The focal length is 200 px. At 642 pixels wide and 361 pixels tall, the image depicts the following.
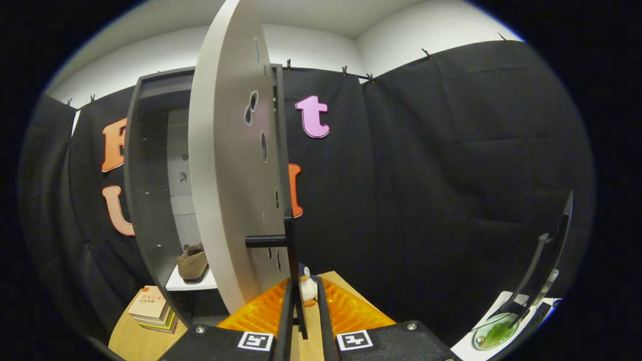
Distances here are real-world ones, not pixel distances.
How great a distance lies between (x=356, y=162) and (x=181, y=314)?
3.795ft

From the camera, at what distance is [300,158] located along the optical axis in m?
1.047

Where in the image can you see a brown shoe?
(193, 262)

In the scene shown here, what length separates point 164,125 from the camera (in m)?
0.508

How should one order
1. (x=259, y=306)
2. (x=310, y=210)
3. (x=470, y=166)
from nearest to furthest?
(x=259, y=306)
(x=470, y=166)
(x=310, y=210)

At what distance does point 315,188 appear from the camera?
106.6 cm

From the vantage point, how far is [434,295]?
0.769 meters

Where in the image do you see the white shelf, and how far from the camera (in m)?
[185, 285], 0.339 m

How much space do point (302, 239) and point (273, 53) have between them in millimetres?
1436

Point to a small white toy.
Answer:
(308, 288)

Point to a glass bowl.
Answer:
(494,332)

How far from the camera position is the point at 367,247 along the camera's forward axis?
117.0 centimetres

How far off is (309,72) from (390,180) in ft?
2.987

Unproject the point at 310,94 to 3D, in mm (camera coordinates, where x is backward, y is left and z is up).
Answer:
(-1087, 49, 586)

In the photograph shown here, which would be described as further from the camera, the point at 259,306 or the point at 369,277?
the point at 369,277

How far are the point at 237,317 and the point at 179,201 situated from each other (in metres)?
0.655

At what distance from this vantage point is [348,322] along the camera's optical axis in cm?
7.3

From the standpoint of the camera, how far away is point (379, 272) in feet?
3.846

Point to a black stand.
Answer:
[548,257]

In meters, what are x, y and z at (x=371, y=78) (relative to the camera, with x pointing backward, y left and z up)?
(-1.190, -0.365, 0.819)

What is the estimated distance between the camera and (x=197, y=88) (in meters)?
0.089

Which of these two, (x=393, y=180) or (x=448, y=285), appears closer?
(x=448, y=285)

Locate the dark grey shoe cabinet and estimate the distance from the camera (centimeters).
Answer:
(143, 184), 34.3 centimeters
